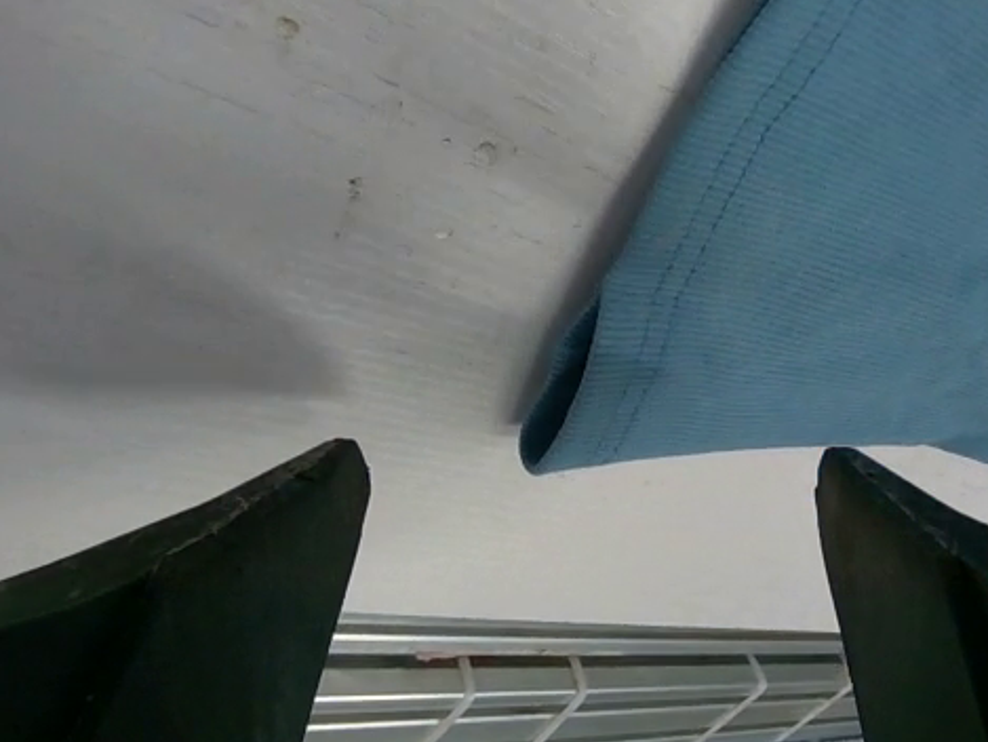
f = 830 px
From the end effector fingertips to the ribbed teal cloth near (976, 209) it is 10 cm.
